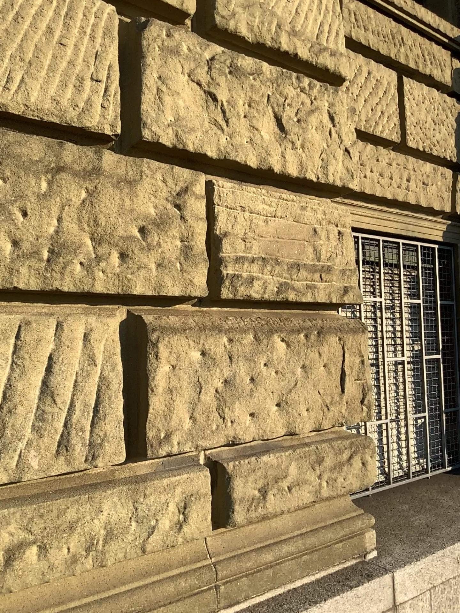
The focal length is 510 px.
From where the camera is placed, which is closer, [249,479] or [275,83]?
[249,479]

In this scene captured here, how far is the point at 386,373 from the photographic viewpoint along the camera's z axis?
322 centimetres

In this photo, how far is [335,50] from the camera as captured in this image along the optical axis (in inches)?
95.0

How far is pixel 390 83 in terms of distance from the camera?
307 centimetres

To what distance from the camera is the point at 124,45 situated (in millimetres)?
1687

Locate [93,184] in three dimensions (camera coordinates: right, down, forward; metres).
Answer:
(-0.41, -0.35, 1.53)

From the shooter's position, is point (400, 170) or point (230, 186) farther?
point (400, 170)

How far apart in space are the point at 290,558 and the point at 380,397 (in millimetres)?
1538

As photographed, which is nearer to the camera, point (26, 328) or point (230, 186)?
point (26, 328)

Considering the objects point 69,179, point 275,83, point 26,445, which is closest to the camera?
point 26,445

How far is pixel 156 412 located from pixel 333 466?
82 centimetres

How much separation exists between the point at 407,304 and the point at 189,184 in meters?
2.05

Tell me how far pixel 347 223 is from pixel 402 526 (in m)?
1.45

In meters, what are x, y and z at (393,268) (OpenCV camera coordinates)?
(1.03, -0.20, 3.19)

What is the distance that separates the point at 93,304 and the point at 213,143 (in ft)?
2.38

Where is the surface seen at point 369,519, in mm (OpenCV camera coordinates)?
(602, 946, 2189)

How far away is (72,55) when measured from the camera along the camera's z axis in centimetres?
156

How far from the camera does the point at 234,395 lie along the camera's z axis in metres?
1.76

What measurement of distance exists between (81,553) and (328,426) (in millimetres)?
1056

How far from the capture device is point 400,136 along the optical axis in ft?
10.3

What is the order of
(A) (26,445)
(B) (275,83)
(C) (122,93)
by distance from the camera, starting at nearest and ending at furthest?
1. (A) (26,445)
2. (C) (122,93)
3. (B) (275,83)

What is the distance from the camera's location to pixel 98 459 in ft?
4.84

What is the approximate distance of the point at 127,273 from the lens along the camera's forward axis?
1.57 meters
